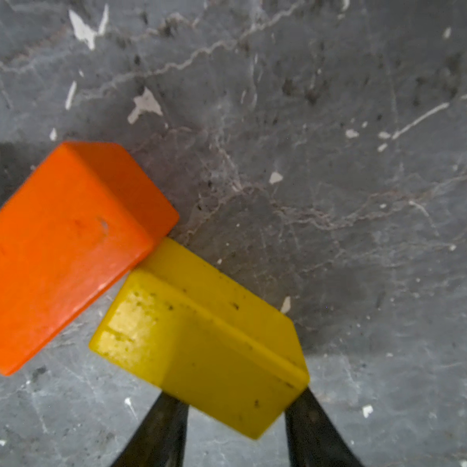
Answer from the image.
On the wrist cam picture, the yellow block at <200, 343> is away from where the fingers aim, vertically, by 3.1 centimetres up.
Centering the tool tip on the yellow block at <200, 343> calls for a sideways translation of 1.2 centimetres left.
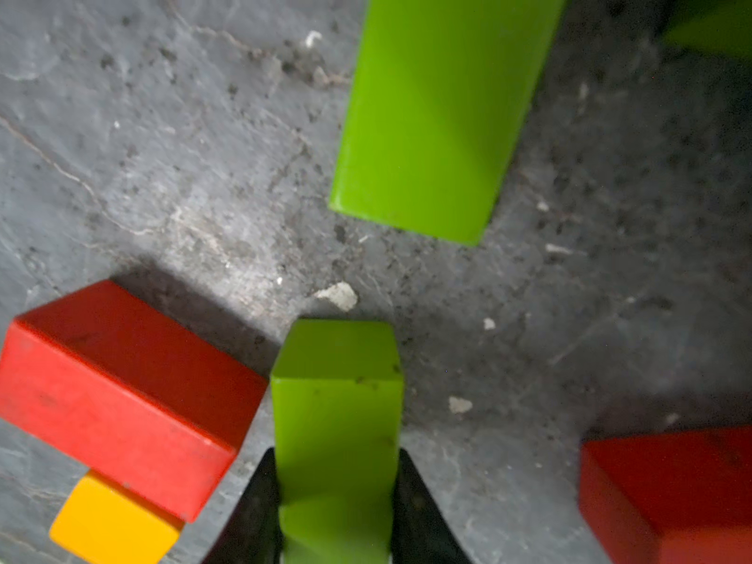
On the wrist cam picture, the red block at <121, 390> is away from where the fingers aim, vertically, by 3.3 centimetres up.
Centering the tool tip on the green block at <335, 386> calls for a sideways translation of 0.2 centimetres left.
